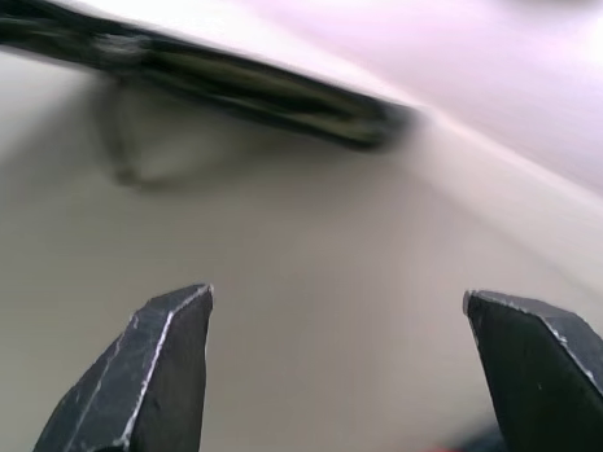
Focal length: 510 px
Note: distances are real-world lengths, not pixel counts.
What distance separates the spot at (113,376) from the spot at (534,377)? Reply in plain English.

The segment joining the spot at (113,376) and the spot at (534,377) has a length of 2.3 inches.

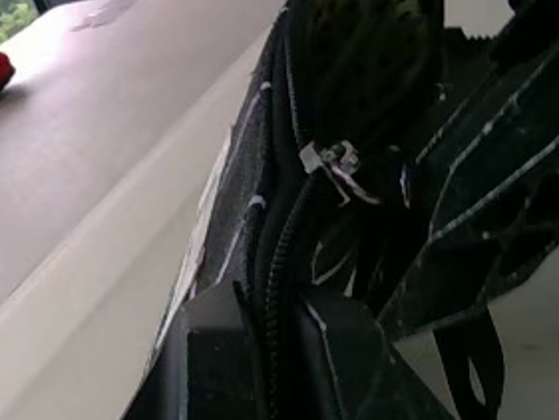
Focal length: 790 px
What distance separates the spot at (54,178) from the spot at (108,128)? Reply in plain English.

The segment joining the spot at (54,178) and the spot at (108,128) has a length of 2.0 inches.

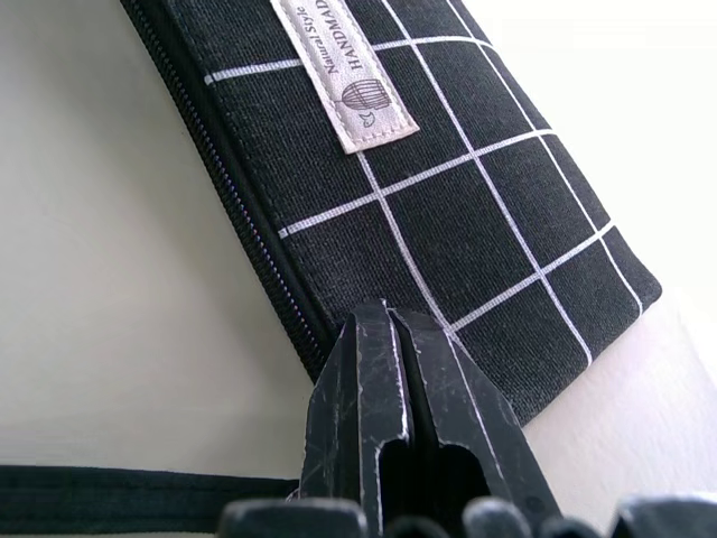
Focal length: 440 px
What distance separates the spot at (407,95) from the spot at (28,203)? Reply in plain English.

The segment joining the spot at (407,95) and the spot at (28,203) has a length of 3.7 inches.

